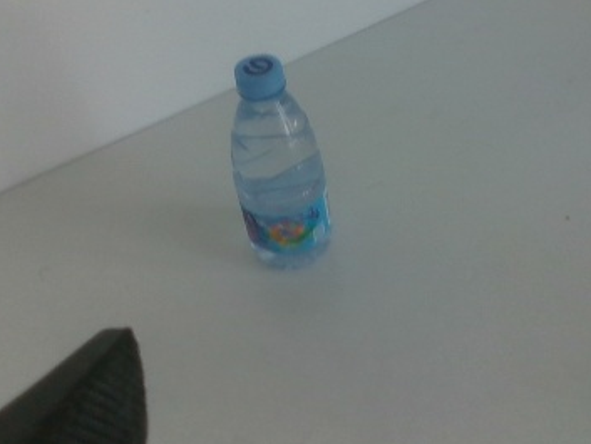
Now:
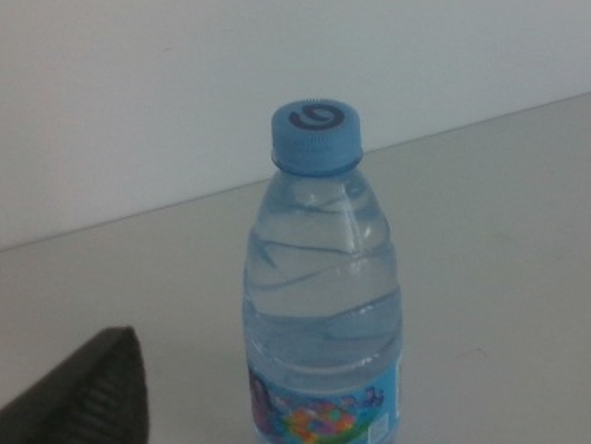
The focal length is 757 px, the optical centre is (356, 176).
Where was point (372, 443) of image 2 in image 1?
[317, 239]
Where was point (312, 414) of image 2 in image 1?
[281, 227]
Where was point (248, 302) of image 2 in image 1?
[236, 172]
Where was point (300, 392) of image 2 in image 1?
[272, 216]
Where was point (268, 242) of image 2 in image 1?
[242, 136]
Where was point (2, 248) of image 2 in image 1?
[59, 161]
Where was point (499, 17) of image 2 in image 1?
out of view
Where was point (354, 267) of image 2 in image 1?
[290, 143]
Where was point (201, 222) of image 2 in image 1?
[190, 124]
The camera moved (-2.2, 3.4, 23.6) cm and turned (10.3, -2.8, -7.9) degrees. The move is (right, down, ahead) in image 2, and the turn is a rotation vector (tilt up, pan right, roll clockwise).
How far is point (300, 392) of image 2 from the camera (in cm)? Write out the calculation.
Match in image 1: (272, 216)
Lens distortion: small
With the camera's turn undone = (272, 216) rotated by (-10.3, 2.8, 7.9) degrees = (293, 345)
Disparity in y = 345 - 392 = -47 px
Pixels from centre = 345 - 176 = 169 px
Depth = (focal length · move down - pixels from centre · move ahead) / disparity = (757 · 3.4 - 169 · 23.6) / (-47) = (2573.8 - 3988.4) / (-47) = -1414.6 / (-47) = 30.1 cm
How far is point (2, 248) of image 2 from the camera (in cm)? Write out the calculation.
Match in image 1: (59, 161)
Lens distortion: small
With the camera's turn undone = (59, 161) rotated by (-10.3, 2.8, 7.9) degrees = (94, 259)
Disparity in x = 94 - 2 = 92 px
Pixels from centre = 94 - 356 = -262 px
Depth = (focal length · move right - pixels from centre · move ahead) / disparity = (757 · (-2.2) - (-262) · 23.6) / 92 = (-1665.4 - (-6183.2)) / 92 = 4517.8 / 92 = 49.1 cm
